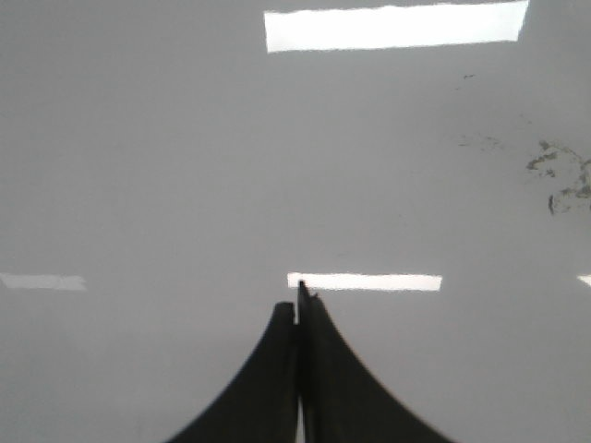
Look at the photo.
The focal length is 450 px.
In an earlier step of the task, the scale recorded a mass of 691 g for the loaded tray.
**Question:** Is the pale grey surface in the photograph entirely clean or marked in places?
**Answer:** Marked in places

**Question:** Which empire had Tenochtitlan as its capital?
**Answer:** The Aztec Empire

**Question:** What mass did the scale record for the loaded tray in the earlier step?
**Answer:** 691 g

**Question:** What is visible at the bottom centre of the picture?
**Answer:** It is a dark, pointed shape that narrows towards its tip, probably part of the gripper.

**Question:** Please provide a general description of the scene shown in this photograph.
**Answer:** The view is filled mostly by a plain, pale grey surface with several bright white strips on it. A dark, pointed shape rises from the bottom edge near the centre, and small dark, irregular marks appear towards the right side.

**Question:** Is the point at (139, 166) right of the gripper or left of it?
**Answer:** Left

